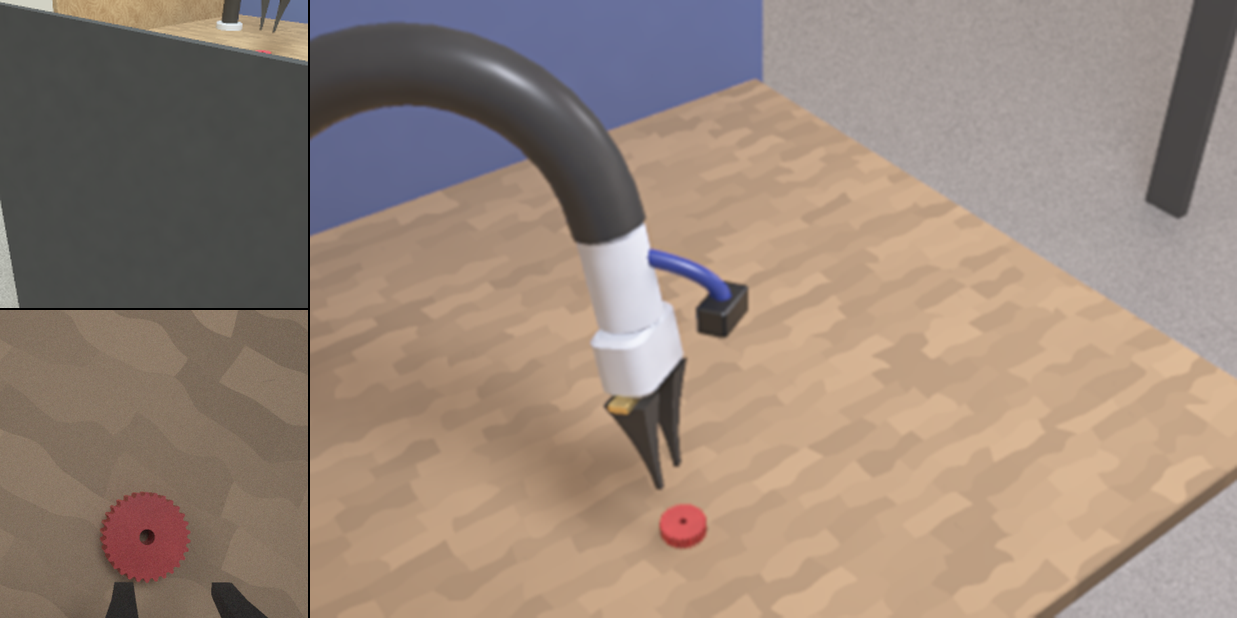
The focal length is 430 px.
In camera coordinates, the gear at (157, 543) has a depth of 195 millimetres.
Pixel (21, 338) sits 197 millimetres from the camera.
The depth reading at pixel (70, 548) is 198 millimetres.
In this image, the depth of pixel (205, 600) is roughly 212 millimetres.
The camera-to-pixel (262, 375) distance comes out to 224 millimetres.
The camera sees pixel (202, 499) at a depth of 214 millimetres.
